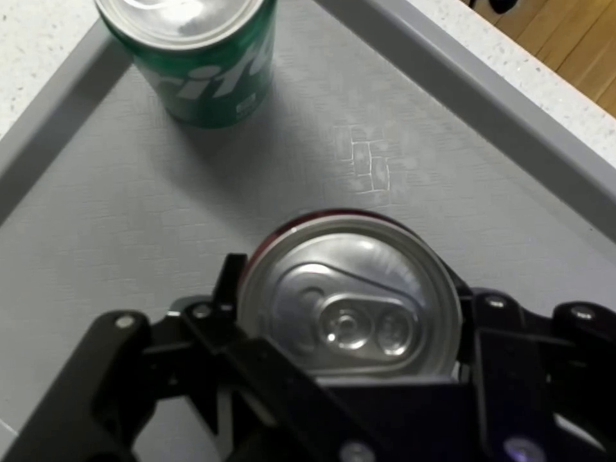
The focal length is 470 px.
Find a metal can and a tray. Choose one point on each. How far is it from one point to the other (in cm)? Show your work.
Metal can: at (349, 299), depth ≈ 12.6 cm
Tray: at (92, 225), depth ≈ 23.7 cm
Gap across the image ≈ 10.6 cm
Depth gap = 23.7 - 12.6 = 11.1 cm
Straight-line distance = √(gap across the image² + depth gap²) = √(10.6² + 11.1²) = 15.3 cm
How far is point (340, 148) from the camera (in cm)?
23.6
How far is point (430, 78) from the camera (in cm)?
23.1
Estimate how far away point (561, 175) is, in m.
0.23
